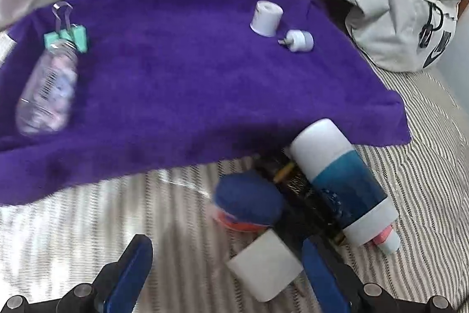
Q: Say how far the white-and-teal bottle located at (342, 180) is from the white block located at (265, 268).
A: 64 mm
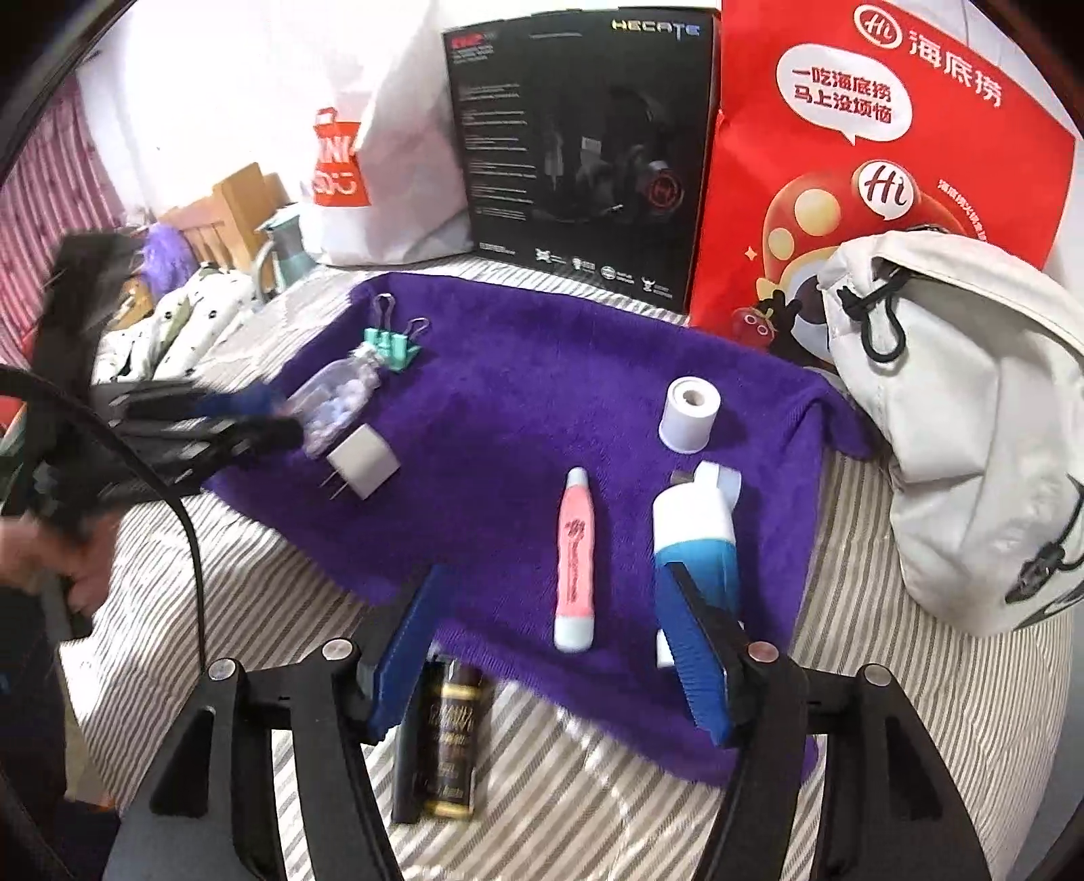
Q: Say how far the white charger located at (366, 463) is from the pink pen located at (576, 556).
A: 118 mm
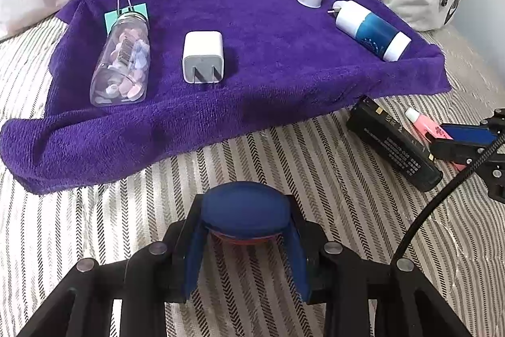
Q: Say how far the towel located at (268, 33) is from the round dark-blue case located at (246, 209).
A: 174 mm
